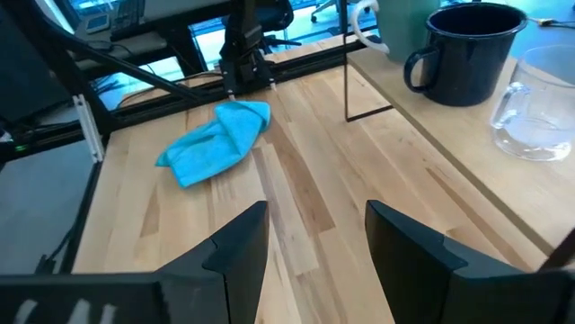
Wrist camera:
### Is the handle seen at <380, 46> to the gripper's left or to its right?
Easy: right.

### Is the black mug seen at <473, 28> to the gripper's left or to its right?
Easy: right.

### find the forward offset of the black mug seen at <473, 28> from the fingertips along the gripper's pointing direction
The black mug seen at <473, 28> is 30.5 cm ahead.

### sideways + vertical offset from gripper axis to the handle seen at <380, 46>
The in-plane displacement from the gripper axis to the handle seen at <380, 46> amounts to 12.2 cm right and 6.6 cm up.

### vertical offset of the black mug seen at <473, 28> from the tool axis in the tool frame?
In the gripper's own frame, the vertical correction needed to align with the black mug seen at <473, 28> is 8.6 cm up.

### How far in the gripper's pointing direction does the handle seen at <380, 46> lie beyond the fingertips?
Looks like 38.2 cm.

